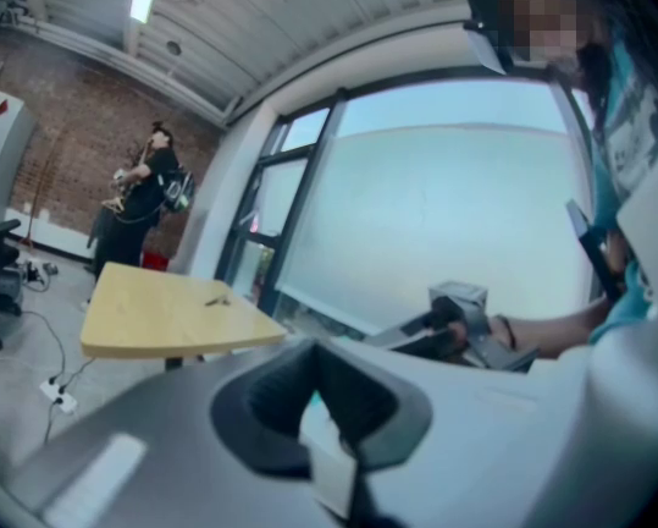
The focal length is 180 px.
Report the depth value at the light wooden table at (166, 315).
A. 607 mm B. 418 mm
B.
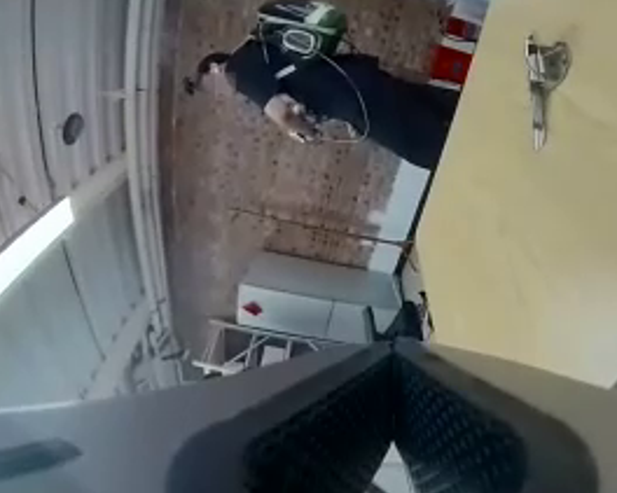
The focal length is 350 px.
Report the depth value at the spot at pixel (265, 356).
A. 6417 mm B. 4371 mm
B.
